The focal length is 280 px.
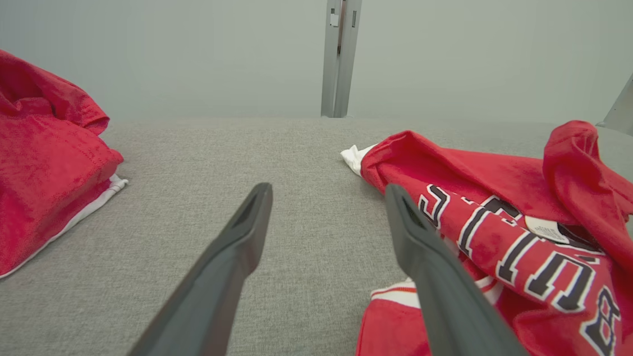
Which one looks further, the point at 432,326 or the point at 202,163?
the point at 202,163

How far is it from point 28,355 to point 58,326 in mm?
19

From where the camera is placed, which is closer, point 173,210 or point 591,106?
point 173,210

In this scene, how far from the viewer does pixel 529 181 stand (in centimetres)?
23.8

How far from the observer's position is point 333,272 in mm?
201

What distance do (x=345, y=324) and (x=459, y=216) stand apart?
107mm

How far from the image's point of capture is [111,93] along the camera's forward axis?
64.7 centimetres

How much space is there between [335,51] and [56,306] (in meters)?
0.673

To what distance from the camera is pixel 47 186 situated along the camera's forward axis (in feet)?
0.664

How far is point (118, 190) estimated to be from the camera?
0.846ft

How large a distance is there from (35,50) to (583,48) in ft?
4.560

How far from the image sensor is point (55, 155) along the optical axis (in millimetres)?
220

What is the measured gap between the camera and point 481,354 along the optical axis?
52mm

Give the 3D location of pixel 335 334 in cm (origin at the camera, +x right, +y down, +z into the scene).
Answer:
(1.2, 9.8, 16.9)

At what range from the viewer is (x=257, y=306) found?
0.179 m

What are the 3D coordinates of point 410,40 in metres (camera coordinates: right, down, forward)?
(0.234, -0.344, 0.674)

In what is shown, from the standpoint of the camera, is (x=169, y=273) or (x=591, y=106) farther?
(x=591, y=106)

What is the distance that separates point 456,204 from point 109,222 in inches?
10.97

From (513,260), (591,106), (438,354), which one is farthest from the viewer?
(591,106)

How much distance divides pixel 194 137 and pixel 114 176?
0.109 meters

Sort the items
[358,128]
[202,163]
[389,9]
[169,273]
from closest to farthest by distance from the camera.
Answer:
[169,273] → [202,163] → [358,128] → [389,9]

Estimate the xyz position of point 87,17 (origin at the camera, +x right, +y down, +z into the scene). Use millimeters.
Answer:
(-480, -338, 555)

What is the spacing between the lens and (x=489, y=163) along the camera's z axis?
25.2 centimetres
